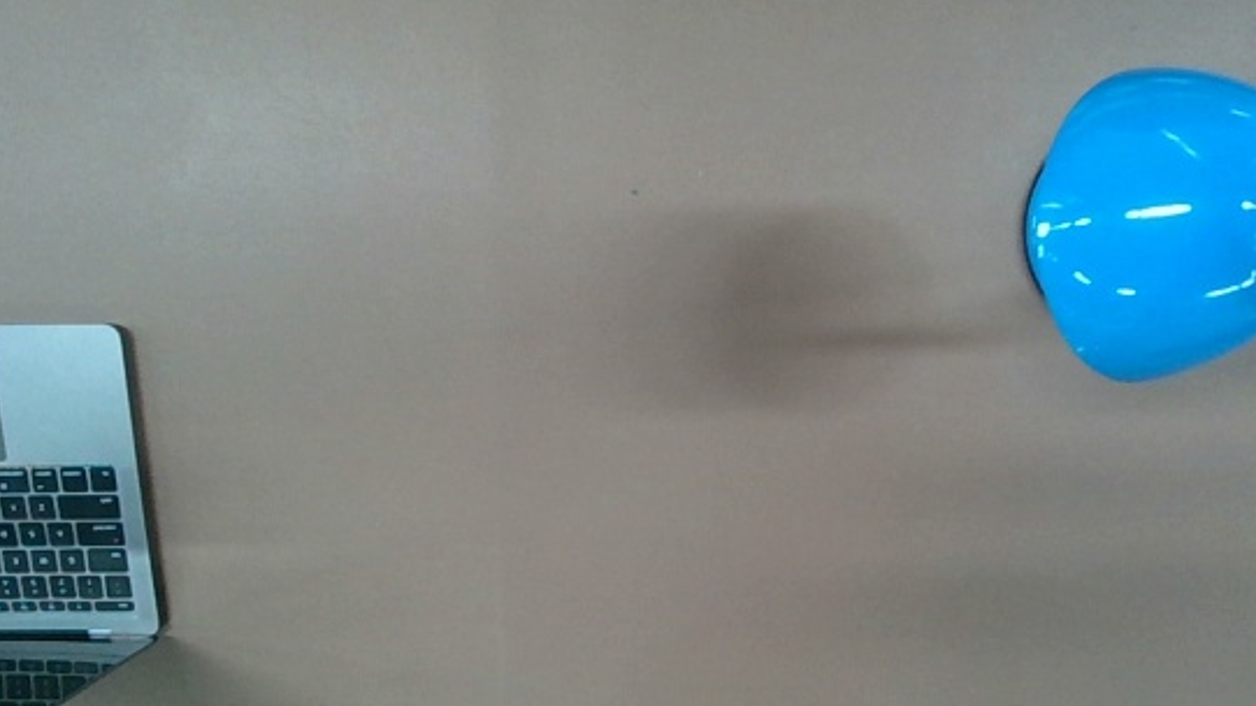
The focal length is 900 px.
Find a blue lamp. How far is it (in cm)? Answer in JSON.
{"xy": [1189, 207], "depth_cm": 30.2}
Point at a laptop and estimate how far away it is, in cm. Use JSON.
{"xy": [33, 535], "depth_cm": 58.9}
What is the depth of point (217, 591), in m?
0.60
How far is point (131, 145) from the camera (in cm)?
54.8
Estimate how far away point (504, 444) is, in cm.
58.4
